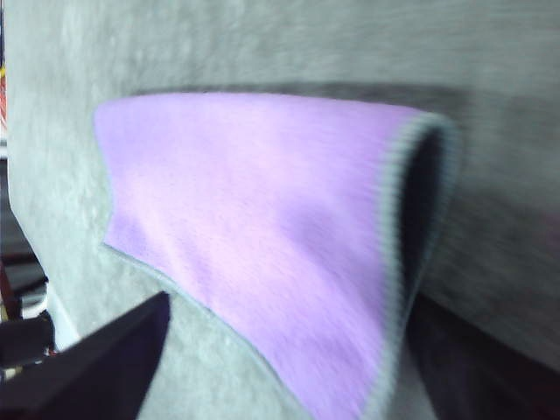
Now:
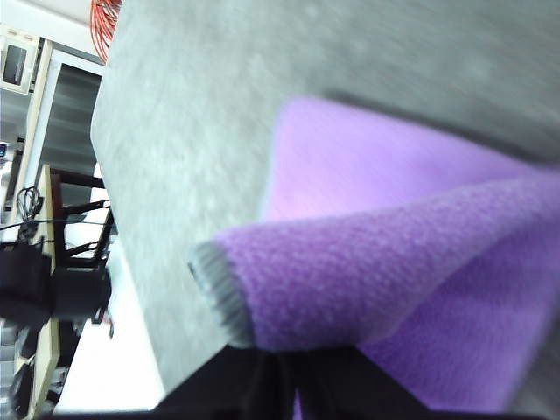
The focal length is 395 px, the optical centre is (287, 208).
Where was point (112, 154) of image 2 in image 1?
[28, 212]
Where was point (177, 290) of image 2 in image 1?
[91, 294]
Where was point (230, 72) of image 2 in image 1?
[82, 105]
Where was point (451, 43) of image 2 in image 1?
[173, 36]
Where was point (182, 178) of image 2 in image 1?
[74, 203]
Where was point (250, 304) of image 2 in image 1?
moved
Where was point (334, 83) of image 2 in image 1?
[134, 86]
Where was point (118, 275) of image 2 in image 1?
[54, 312]
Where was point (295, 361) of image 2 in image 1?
on the gripper
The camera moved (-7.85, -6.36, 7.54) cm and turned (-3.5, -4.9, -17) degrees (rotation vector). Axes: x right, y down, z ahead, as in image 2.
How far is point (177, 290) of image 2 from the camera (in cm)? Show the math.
Same point in image 1: (91, 294)
Lens distortion: small
With the camera's turn undone = (91, 294) rotated by (3.5, 4.9, 17) degrees = (120, 213)
Shift in y = 213 − 290 = -77 px
Pixels from centre = 213 − 208 = 5 px
Depth = (focal length × move down − pixels from centre × move ahead) ÷ shift = (395 × (-6.36) − 5 × 7.54) ÷ (-77) = (-2512.2 − 37.7) ÷ (-77) = -2549.9 ÷ (-77) = 33.1 cm
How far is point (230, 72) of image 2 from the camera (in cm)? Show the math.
Same point in image 1: (82, 105)
Lens distortion: small
With the camera's turn undone = (82, 105) rotated by (3.5, 4.9, 17) degrees = (160, 33)
Shift in x = 160 − 230 = -70 px
Pixels from centre = 160 − 287 = -127 px
Depth = (focal length × move right − pixels from centre × move ahead) ÷ shift = (395 × (-7.85) − (-127) × 7.54) ÷ (-70) = (-3100.75 − (-957.58)) ÷ (-70) = -2143.17 ÷ (-70) = 30.6 cm
